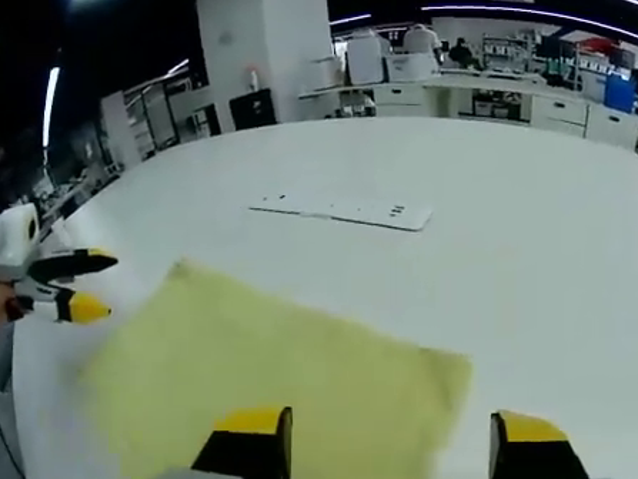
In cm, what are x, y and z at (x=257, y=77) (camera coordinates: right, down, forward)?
(-64.8, -152.0, 252.5)

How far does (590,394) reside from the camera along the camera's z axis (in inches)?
4.85

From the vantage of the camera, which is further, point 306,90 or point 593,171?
point 306,90

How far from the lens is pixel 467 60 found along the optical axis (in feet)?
13.67

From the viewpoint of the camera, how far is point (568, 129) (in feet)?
4.79

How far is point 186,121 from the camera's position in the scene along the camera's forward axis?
5218 mm

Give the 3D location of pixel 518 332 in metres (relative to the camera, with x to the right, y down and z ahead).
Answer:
(0.154, 0.072, 0.189)

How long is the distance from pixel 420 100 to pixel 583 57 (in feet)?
14.33

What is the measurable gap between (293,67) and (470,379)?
3.02 m

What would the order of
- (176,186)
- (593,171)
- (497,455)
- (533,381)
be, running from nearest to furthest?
(497,455) → (533,381) → (593,171) → (176,186)

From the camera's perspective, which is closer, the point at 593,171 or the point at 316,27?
the point at 593,171

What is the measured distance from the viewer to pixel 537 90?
1.65m

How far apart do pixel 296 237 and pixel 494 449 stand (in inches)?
13.17

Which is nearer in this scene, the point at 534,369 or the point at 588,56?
the point at 534,369

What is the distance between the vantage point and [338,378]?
0.20m

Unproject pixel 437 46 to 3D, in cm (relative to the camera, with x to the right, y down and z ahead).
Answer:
(146.4, -279.7, 338.0)

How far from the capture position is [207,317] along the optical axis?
11.29 inches

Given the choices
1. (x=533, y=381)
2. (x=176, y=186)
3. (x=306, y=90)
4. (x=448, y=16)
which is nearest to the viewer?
(x=533, y=381)

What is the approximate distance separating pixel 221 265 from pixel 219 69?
10.145 feet

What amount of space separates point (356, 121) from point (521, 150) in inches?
21.10

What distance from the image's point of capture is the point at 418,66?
1949mm

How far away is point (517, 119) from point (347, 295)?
16.017ft

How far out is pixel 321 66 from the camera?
2.32 metres
